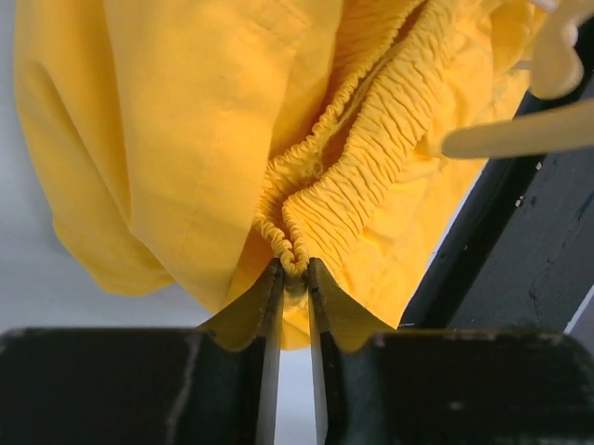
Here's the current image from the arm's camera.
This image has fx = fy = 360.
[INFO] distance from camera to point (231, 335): 77 mm
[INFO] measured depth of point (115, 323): 194 mm
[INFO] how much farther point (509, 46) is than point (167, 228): 86 mm
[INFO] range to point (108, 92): 131 mm
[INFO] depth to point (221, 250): 135 mm
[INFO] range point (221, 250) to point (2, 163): 114 mm
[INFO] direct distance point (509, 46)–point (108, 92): 220 mm
